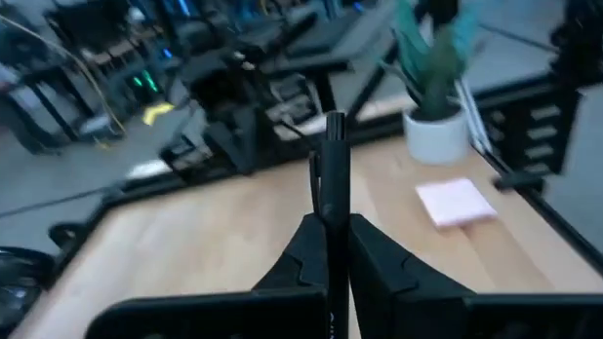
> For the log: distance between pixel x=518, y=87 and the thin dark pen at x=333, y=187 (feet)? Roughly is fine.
~2 ft.
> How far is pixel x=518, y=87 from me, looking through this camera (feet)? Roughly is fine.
~2 ft.
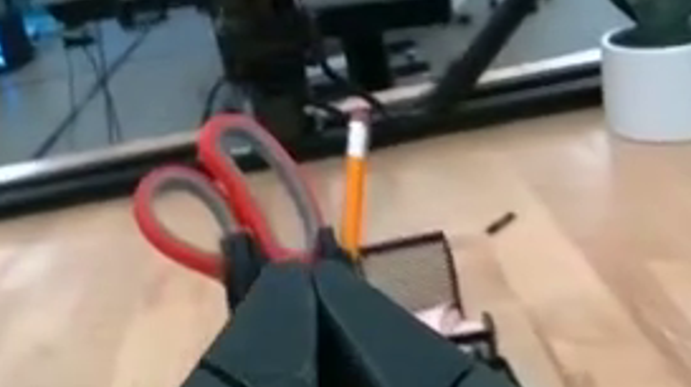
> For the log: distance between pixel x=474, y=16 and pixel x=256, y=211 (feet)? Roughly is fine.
~3 ft.
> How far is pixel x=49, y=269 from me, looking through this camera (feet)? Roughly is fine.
~2 ft.
